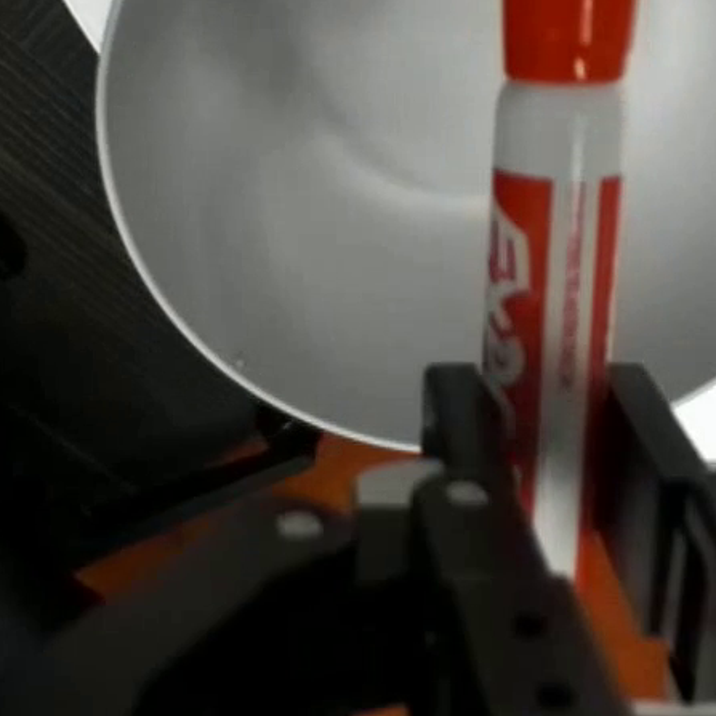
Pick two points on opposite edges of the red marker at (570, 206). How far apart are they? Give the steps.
Real span ≈ 1.7 cm
Edges: (491, 200), (622, 210)
Apparent span = sqrt((622 - 491)^2 + (210 - 200)^2) = 131 px
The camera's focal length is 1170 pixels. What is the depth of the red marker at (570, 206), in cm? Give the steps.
Distance = focal length * real span / apparent span = 1170 * 1.7 / 131 = 15.2 cm
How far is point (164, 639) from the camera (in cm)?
10.2
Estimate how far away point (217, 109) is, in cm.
28.7
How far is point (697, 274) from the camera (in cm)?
29.4
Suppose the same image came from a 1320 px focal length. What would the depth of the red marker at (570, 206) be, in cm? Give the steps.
Distance = focal length * real span / apparent span = 1320 * 1.7 / 131 = 17.1 cm
